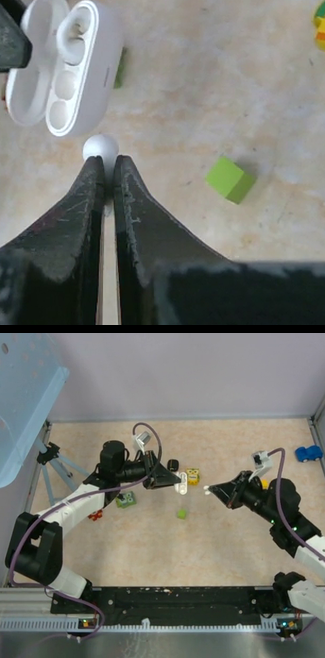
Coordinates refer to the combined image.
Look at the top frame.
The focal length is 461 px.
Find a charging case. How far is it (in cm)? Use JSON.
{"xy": [62, 62], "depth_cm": 22.5}
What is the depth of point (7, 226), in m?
0.517
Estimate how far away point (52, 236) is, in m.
0.083
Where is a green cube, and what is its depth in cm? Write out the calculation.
Pixel: (232, 178)
Edge pixels: (211, 166), (246, 193)
Size in the image = sqrt((246 - 211)^2 + (193 - 166)^2) = 44 px
Actual size ≈ 3.3 cm
Depth = focal length * actual size / size in the image = 461 * 3.3 / 44 = 34.6 cm
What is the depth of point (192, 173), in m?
0.402
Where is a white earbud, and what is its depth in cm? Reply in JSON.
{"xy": [99, 148], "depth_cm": 15.0}
